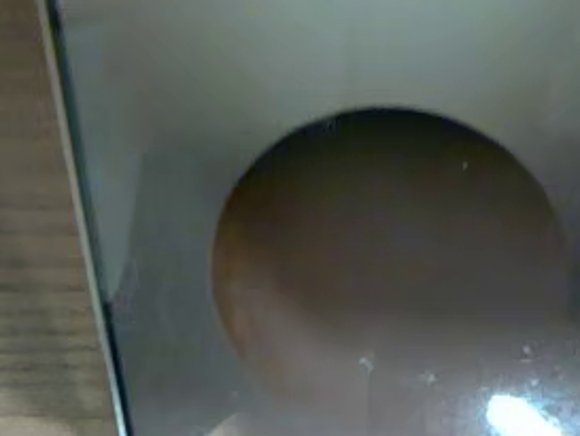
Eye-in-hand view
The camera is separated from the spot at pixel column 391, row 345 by 10 cm.
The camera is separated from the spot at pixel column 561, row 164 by 8 cm.
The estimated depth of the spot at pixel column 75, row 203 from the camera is 10 cm.
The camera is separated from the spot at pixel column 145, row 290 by 10 cm.
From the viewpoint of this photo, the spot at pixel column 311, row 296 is 10 cm away.
